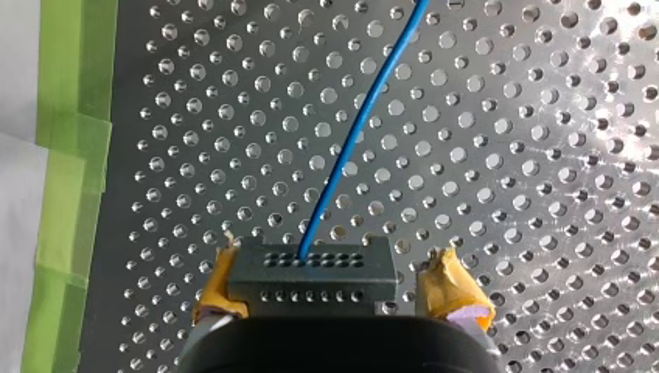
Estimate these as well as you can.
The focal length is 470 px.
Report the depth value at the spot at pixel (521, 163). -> That's 10.5 inches.
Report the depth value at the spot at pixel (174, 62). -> That's 11.1 inches.
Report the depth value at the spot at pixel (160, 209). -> That's 11.8 inches.
